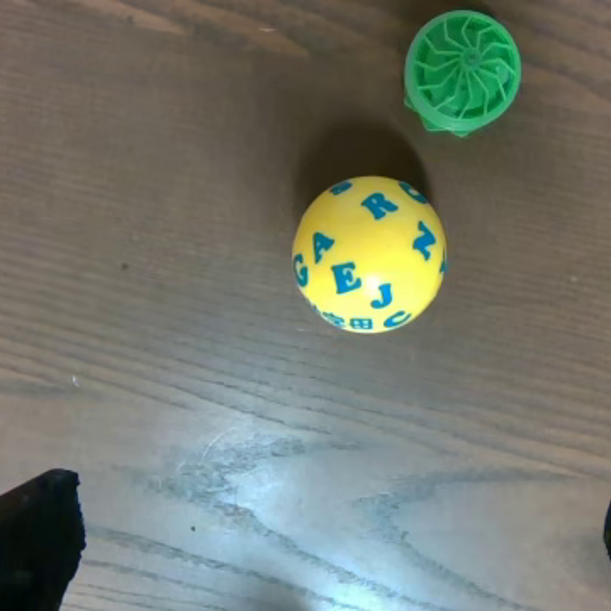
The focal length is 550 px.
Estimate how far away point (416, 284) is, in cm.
21.4
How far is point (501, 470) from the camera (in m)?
0.279
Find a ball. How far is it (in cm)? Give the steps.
Position in the image: (369, 253)
Endpoints: (369, 177), (369, 331)
Size in the image = 331 - 177 = 154 px
True size ≈ 6.1 cm
Depth = focal length · true size / size in the image = 550 · 6.1 / 154 = 21.8 cm
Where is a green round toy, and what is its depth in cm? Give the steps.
Position in the image: (462, 67)
Endpoints: (406, 61), (517, 83)
Size in the image = √((517 - 406)² + (83 - 61)²) = 113 px
True size ≈ 5.1 cm
Depth = focal length · true size / size in the image = 550 · 5.1 / 113 = 24.8 cm
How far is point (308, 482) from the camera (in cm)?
27.8
